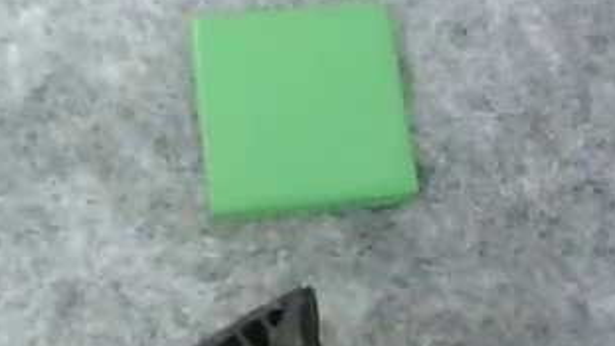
Prompt: What does the smooth green square measure across? Tell me briefly.
Response: 1.4 inches wide.

Prompt: Estimate the camera's range to the smooth green square. Tell me briefly.
Response: That's 6.1 inches.

